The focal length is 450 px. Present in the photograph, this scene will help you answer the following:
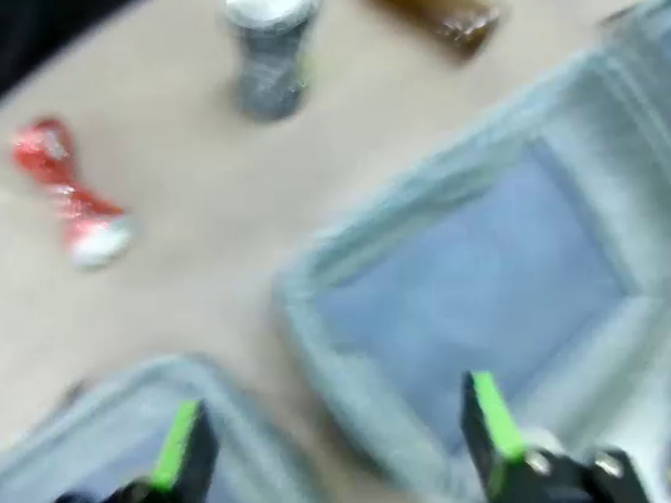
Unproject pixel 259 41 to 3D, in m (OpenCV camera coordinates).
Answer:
(-0.044, -0.125, 0.249)

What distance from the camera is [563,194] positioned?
1.143 feet

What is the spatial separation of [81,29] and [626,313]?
56.1cm

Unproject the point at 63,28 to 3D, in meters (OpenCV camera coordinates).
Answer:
(-0.254, -0.217, 0.341)

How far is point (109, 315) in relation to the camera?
1.002ft

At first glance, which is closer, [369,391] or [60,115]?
[369,391]

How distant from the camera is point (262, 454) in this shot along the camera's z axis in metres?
0.226

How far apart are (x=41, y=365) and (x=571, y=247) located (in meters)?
0.433

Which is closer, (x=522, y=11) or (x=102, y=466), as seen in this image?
(x=102, y=466)

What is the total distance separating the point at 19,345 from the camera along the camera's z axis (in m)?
0.292

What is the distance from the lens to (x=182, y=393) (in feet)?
0.952

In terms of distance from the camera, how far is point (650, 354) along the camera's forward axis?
0.904 feet

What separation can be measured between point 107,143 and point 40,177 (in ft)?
0.224

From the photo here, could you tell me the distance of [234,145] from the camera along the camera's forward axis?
1.119 feet

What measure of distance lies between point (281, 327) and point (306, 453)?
0.092m

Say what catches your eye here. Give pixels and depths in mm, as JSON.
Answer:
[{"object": "red can", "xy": [70, 195], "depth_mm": 276}, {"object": "dark can", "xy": [271, 39], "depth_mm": 247}]

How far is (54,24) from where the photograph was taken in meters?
0.331

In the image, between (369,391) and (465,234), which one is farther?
(465,234)
